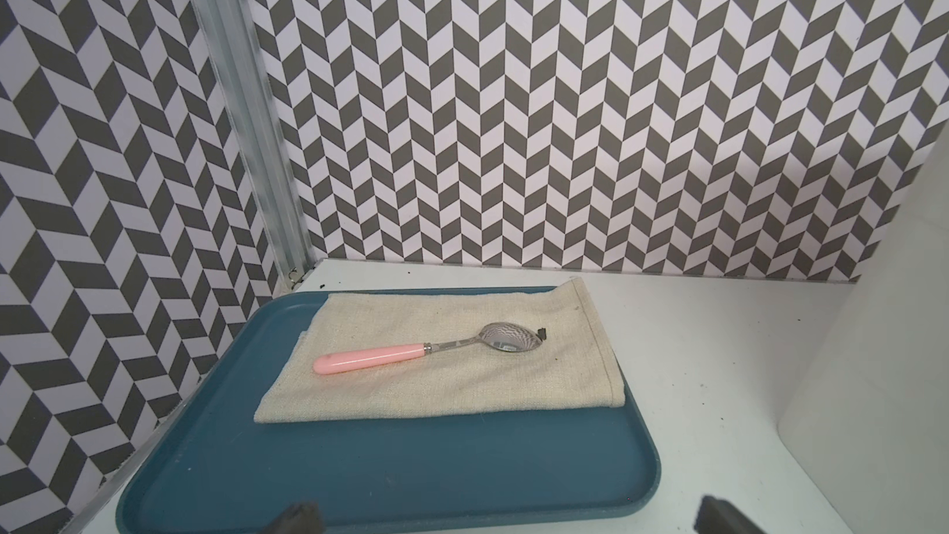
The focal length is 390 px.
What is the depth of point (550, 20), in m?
0.385
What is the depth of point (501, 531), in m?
0.221
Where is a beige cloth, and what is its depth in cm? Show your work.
Position in the image: (565, 375)
Opposite edges: (289, 359), (608, 341)
Span in pixels = √((608 − 289)² + (359 − 341)²) = 320 px
Physical span ≈ 26.5 cm
Depth = focal length × physical span / span in pixels = 390 × 26.5 / 320 = 32.3 cm
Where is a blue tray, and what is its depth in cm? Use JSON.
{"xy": [390, 475], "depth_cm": 24.5}
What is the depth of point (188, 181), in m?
0.359
